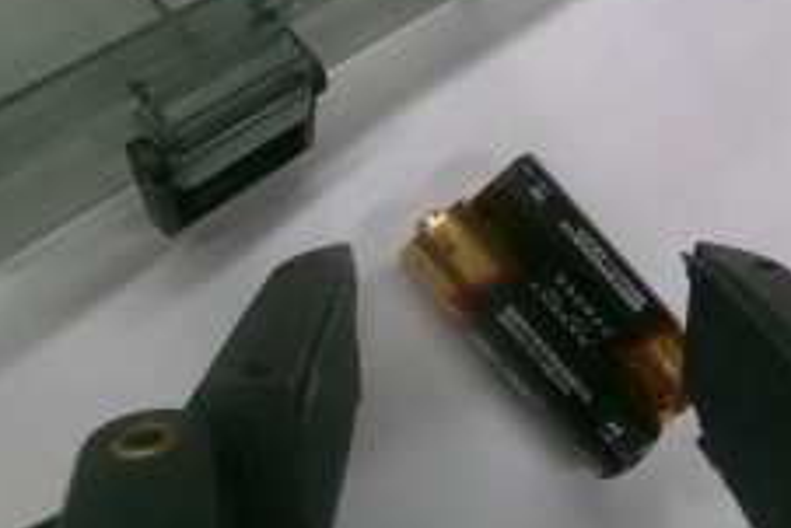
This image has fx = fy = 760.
Is the battery at [505, 253] more than 40 mm wide, edge to edge?
No
From the image, estimate how long the battery at [505, 253] really is. In mm, please.
Approx. 48 mm
